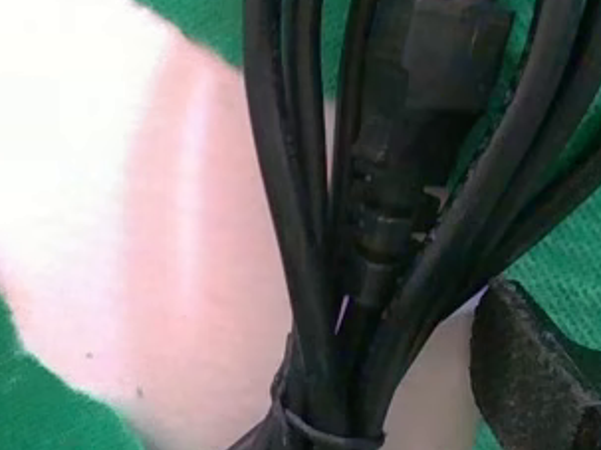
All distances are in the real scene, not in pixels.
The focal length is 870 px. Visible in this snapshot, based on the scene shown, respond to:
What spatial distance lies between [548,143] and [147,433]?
105 mm

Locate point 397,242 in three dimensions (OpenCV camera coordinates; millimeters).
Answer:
(15, 3, 146)

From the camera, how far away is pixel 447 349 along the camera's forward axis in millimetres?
178

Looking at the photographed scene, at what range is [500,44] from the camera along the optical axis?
0.458 feet

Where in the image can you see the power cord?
(421, 36)

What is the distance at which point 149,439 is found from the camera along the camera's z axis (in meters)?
0.191

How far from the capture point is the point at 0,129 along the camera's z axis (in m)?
0.176

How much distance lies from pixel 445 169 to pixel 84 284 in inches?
3.18

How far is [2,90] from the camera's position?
174 millimetres

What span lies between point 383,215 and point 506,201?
19mm

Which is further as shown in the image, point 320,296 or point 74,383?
point 74,383

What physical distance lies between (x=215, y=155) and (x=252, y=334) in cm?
3.8

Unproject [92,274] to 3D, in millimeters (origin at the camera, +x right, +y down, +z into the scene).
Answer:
(-45, 11, 181)

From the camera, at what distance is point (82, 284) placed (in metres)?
0.182

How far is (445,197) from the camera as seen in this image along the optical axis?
147 millimetres

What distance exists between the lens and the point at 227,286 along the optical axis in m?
0.178
